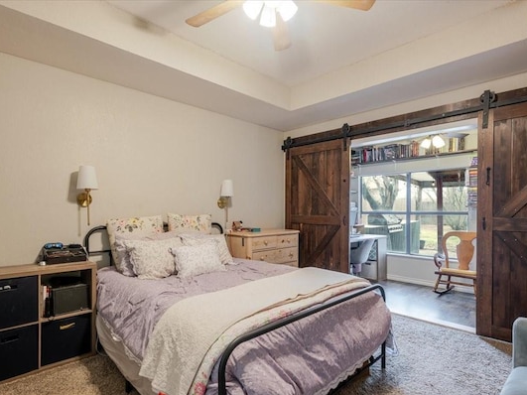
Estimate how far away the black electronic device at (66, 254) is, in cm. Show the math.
Opposite edges: (39, 254), (88, 254)
Physical span ≈ 42.6 cm
Apparent span = 88 - 39 = 49 px
Focal length ≈ 300 px
Depth = focal length × physical span / apparent span = 300 × 42.6 / 49 = 260.8 cm
